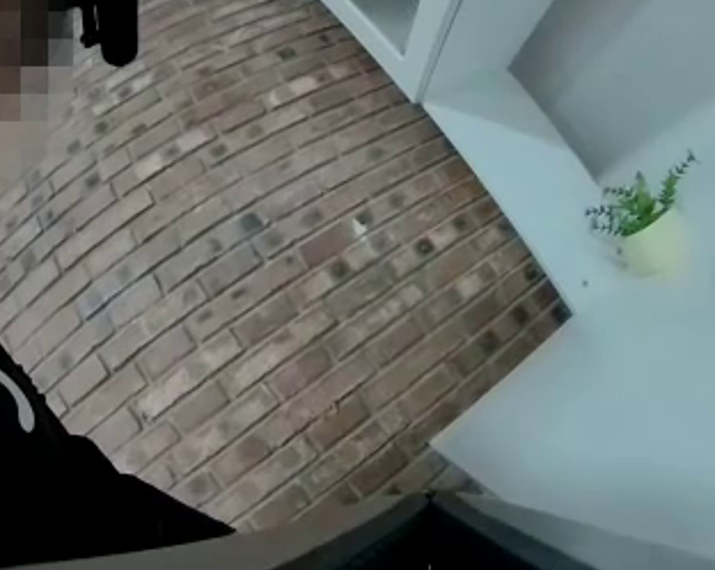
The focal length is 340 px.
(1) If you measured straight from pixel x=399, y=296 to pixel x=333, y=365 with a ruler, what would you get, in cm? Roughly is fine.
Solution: 18cm
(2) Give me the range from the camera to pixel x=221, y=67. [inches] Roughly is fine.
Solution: 30in
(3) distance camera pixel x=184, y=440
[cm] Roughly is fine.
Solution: 58cm
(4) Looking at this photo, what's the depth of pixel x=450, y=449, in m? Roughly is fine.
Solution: 0.43m
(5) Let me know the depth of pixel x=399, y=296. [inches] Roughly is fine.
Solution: 26in
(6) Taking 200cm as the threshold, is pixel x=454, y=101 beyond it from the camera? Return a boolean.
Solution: false
